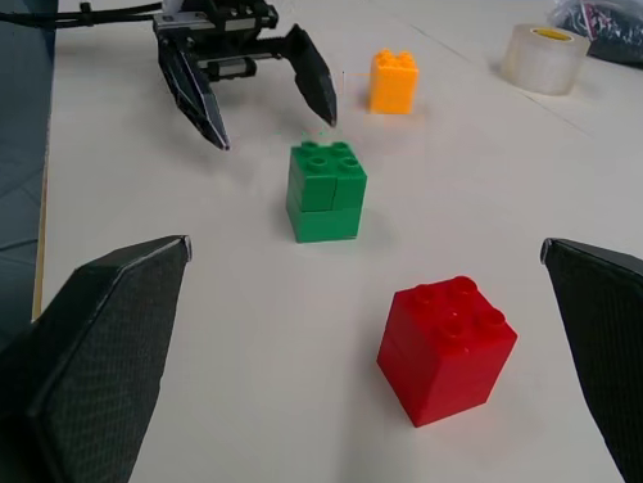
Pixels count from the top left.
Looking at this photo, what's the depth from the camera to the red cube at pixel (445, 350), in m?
Approximately 0.157m.
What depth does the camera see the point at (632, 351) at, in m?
Approximately 0.072m.
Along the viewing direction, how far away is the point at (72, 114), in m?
Approximately 0.324m.
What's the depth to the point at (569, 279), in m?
Approximately 0.091m.
